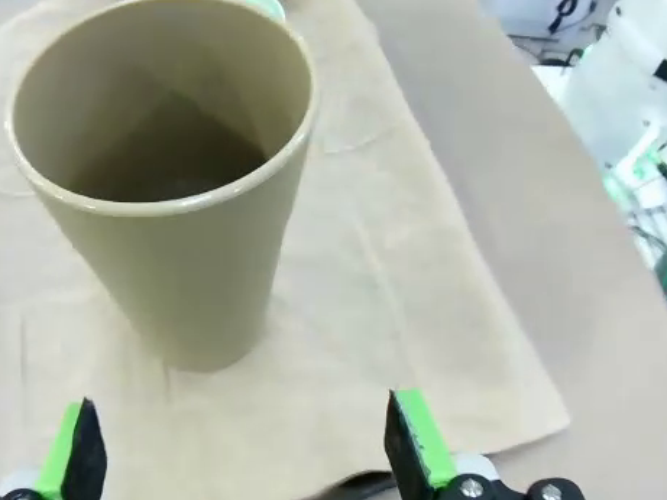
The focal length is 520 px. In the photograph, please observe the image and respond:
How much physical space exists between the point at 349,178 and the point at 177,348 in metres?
0.159

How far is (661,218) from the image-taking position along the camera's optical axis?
1.856 feet

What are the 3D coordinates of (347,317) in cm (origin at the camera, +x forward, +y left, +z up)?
(28.2, -0.8, -3.6)

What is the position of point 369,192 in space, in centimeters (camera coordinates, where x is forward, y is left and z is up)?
(32.1, -2.3, 3.5)

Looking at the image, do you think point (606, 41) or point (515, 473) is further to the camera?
point (606, 41)

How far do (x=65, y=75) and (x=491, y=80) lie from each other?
0.360 metres

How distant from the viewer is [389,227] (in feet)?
1.015

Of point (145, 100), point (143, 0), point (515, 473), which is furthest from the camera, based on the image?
point (515, 473)

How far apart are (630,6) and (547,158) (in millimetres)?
241

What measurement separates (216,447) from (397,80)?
0.304 metres

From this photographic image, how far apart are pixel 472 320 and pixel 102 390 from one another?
0.199 meters

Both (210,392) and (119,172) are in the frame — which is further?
(210,392)

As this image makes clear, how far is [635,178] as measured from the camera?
22.04 inches

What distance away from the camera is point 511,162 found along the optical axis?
1.225 ft

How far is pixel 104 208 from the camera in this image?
0.115 m

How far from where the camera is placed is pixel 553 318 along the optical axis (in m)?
0.311

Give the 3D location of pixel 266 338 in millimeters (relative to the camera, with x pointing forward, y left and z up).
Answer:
(271, 35, -47)

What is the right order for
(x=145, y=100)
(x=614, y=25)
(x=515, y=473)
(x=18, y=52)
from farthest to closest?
(x=614, y=25), (x=18, y=52), (x=515, y=473), (x=145, y=100)

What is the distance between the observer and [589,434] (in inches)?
10.81

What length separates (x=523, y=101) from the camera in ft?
1.358

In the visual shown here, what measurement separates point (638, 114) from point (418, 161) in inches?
13.81

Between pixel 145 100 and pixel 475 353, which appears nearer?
pixel 145 100

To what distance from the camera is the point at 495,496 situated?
0.095 meters
